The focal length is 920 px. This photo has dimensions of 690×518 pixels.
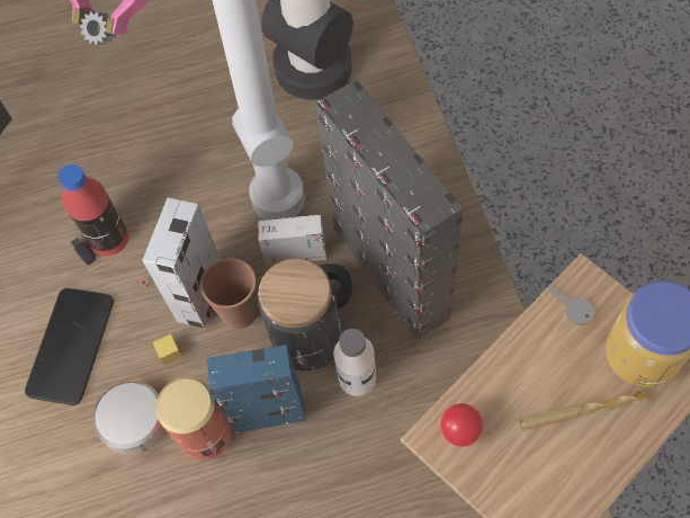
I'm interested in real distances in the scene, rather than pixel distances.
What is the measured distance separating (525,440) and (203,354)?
0.484 metres

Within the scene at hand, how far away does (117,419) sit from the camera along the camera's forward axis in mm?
1115

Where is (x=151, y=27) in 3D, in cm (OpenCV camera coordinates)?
(-29.5, -35.3, 143.3)

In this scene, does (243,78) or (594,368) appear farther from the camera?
(243,78)

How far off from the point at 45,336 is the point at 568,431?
0.691 meters

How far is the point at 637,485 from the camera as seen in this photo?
1967mm

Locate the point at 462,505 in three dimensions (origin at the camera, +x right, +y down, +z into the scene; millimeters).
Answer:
(138, 290, 1077)

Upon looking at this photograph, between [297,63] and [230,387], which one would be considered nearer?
[230,387]

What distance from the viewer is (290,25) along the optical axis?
4.123 feet

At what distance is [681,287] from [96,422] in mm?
692

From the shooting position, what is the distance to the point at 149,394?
1126mm

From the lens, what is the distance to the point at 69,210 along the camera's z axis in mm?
1158

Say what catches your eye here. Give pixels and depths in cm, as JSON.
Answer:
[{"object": "plug", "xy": [83, 251], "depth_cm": 125.1}, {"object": "can", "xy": [128, 418], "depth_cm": 111.4}, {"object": "bottle", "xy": [92, 211], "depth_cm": 115.9}, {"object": "box", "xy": [390, 208], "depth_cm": 96.7}]

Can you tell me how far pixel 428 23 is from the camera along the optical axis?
8.458 ft

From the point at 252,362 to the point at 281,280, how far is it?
0.107m

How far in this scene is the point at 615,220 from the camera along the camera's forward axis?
2265 mm

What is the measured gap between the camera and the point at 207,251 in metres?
1.146
